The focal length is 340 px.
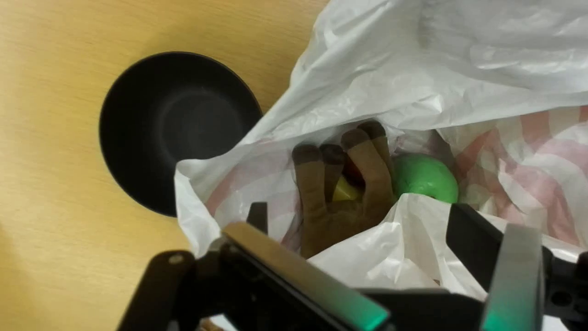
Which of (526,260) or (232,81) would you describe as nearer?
(526,260)

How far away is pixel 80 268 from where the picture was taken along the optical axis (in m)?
0.44

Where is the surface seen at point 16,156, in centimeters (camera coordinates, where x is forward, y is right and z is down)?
(41.8, -34.6, -1.4)

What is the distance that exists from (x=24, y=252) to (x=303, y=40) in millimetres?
449

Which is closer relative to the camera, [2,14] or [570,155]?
[570,155]

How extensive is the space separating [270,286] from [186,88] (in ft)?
1.14

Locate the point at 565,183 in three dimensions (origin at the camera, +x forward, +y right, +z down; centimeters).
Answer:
(25.2, 20.1, 1.2)

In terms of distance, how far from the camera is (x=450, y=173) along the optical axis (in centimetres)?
35.3

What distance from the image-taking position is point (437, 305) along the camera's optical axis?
0.09 m

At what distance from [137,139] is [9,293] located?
0.962 feet

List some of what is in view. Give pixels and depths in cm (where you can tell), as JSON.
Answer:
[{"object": "table", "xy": [46, 68], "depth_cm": 39.8}, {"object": "bag", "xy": [404, 74]}, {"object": "apple", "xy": [425, 177], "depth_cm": 34.4}, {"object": "bowl", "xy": [131, 120], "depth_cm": 37.6}, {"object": "moose", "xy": [342, 218], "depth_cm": 34.0}]

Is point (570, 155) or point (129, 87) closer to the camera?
point (570, 155)

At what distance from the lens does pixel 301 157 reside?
0.35m

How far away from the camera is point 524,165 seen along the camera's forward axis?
0.28m

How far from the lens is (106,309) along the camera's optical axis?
1.482 ft

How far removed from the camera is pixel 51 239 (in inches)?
17.21

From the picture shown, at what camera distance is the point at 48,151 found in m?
0.42

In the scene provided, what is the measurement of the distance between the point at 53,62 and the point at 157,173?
17.9 centimetres
